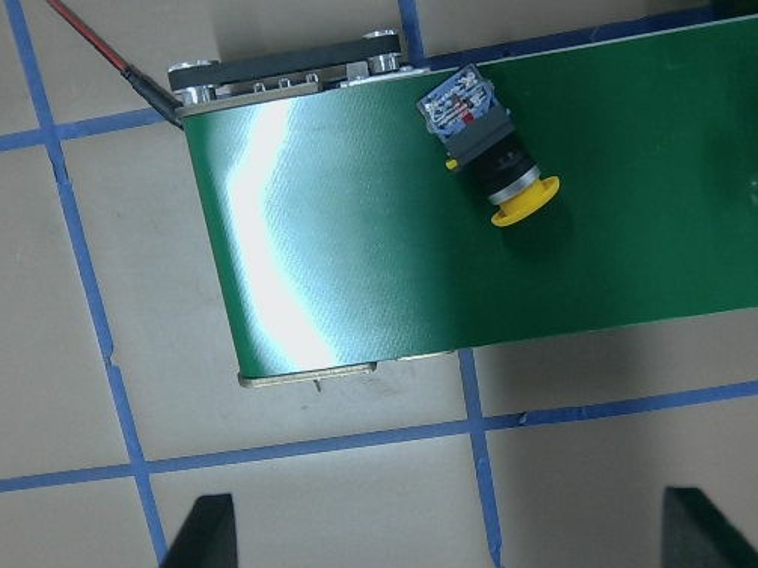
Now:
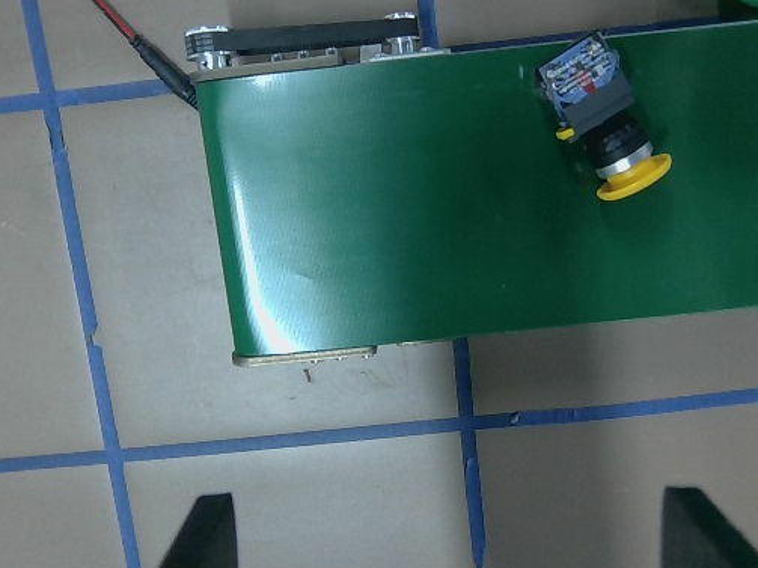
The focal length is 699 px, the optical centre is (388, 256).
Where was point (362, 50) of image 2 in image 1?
[348, 68]
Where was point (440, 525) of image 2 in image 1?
[456, 523]
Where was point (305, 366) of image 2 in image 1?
[311, 380]
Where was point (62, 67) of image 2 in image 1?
[59, 101]
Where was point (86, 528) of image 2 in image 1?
[119, 536]
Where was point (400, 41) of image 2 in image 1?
[381, 59]
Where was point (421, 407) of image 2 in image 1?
[429, 412]
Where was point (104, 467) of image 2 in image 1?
[131, 479]
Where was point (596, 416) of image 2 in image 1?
[605, 413]
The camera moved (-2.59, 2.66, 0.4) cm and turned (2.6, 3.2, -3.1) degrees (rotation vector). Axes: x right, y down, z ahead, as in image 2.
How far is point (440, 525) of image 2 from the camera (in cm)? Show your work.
Match in image 1: (456, 523)
Lens distortion: small
Without the rotation = (456, 523) rotated by (-2.6, -3.2, 3.1) degrees = (402, 561)
Shift in x = 402 − 440 = -38 px
Pixels from centre = 402 − 388 = 14 px
Depth = (focal length × move right − pixels from centre × move ahead) / shift = (699 × (-2.59) − 14 × 0.4) / (-38) = (-1810.41 − 5.6) / (-38) = -1816.01 / (-38) = 47.8 cm
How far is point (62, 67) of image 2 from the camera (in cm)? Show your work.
Match in image 1: (59, 101)
Lens distortion: small
Without the rotation = (59, 101) rotated by (-2.6, -3.2, 3.1) degrees = (22, 111)
Shift in y = 111 − 67 = 44 px
Pixels from centre = 111 − 256 = -145 px
Depth = (focal length × move down − pixels from centre × move ahead) / shift = (699 × 2.66 − (-145) × 0.4) / 44 = (1859.34 − (-58)) / 44 = 1917.34 / 44 = 43.6 cm
